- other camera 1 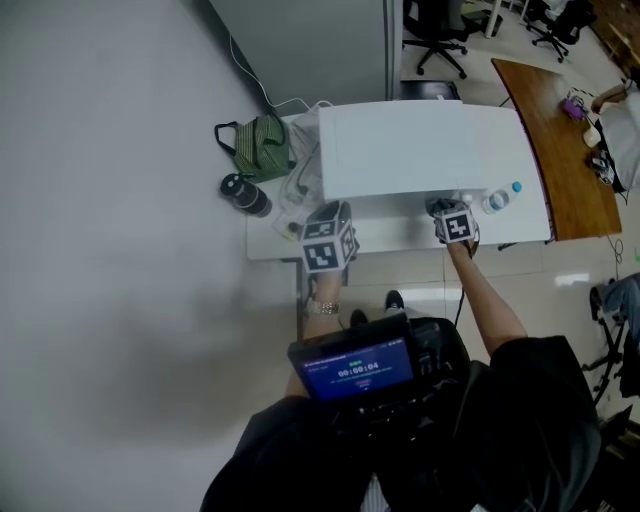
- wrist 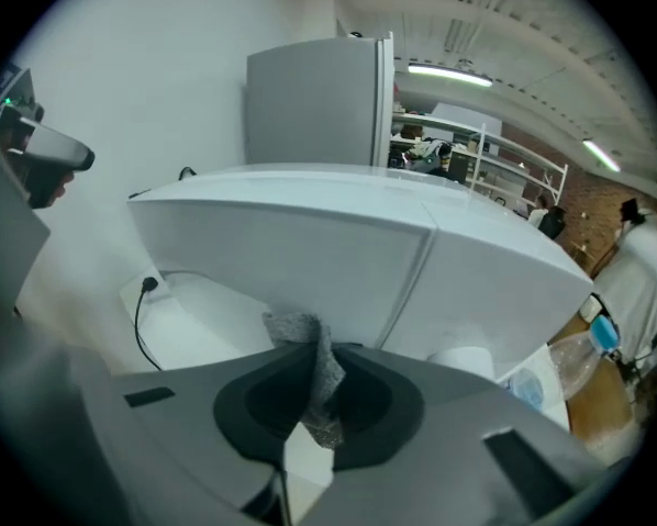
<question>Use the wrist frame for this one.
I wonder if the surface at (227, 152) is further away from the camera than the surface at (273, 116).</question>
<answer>yes</answer>
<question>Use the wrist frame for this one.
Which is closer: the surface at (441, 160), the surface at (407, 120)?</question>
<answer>the surface at (441, 160)</answer>
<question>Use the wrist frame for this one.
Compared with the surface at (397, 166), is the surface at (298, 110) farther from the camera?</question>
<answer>no</answer>
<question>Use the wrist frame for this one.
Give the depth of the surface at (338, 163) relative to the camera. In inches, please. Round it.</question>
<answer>23 inches</answer>
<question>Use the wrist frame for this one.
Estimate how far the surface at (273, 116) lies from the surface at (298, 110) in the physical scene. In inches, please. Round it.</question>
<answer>4 inches</answer>
